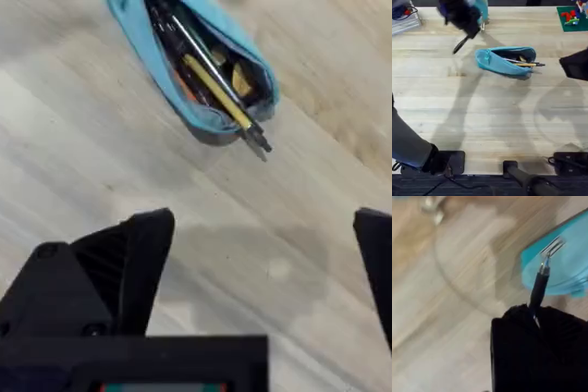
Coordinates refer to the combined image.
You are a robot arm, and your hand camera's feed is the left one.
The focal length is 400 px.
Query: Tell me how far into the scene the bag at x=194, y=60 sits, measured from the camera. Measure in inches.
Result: It's about 17 inches away.
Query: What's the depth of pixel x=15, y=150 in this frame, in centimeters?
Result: Estimated at 45 centimeters.
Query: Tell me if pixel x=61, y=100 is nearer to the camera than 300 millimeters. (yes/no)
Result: no
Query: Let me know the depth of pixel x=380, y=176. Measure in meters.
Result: I'd estimate 0.47 meters.
